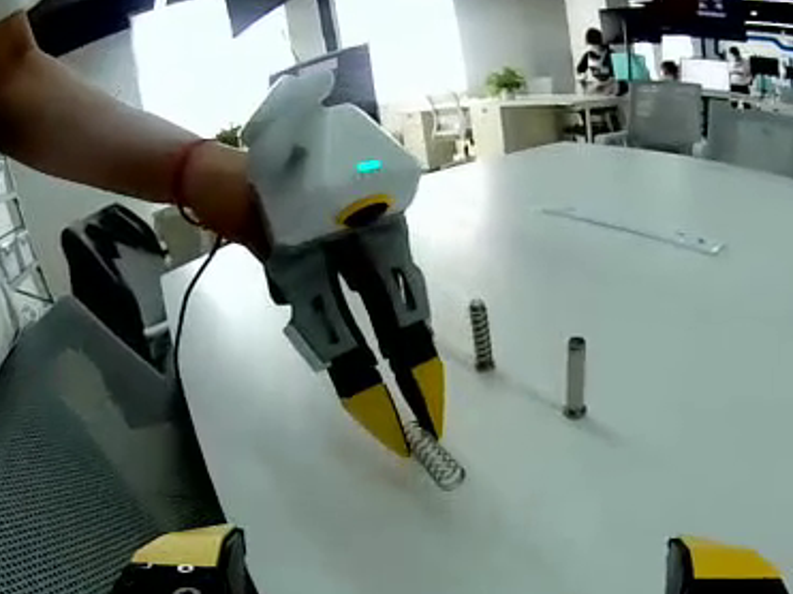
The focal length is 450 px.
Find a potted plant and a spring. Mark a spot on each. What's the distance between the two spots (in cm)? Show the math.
Potted plant: at (503, 84), depth ~ 412.6 cm
Spring: at (437, 462), depth ~ 23.6 cm
Gap across the image ~ 259.5 cm
Depth gap = 412.6 - 23.6 = 389.0 cm
Straight-line distance = sqrt(gap across the image**2 + depth gap**2) = sqrt(259.5**2 + 389.0**2) = 467.6 cm
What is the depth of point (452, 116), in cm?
428.4
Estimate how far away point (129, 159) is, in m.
0.220
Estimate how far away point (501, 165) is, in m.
1.043
